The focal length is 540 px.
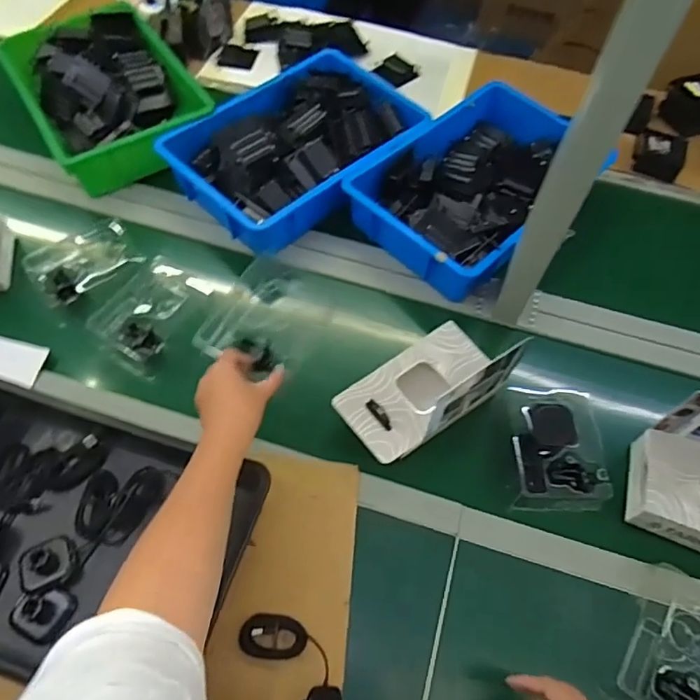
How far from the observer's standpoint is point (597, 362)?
125.9 cm

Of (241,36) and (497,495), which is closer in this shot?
(497,495)

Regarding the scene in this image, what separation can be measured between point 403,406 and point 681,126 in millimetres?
909

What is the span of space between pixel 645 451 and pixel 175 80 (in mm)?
1013

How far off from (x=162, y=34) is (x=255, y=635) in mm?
1128

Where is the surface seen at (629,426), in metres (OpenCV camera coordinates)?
(0.386, 0.106, 0.746)

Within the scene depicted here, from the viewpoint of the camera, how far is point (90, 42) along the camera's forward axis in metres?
1.03

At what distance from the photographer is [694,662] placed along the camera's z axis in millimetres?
598

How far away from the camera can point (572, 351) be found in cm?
128.4

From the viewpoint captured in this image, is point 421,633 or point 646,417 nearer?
point 421,633

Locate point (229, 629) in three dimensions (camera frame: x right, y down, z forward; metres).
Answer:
(-0.137, 0.318, 0.616)

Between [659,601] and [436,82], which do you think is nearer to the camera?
[659,601]

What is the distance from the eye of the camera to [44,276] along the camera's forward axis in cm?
82.6

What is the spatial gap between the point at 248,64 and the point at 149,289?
0.67 meters

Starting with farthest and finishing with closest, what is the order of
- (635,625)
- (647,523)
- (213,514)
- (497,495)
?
(497,495), (647,523), (635,625), (213,514)

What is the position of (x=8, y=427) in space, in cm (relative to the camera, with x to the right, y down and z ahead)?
(-46.5, 10.6, 73.9)

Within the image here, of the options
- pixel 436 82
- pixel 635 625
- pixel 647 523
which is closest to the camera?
pixel 635 625

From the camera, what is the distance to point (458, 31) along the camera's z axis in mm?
2476

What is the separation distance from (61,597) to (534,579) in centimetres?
58.1

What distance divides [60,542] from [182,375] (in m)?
0.27

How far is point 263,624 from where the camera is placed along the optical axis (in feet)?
2.03

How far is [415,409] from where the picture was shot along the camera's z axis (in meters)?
0.73

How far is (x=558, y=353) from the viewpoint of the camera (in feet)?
4.29
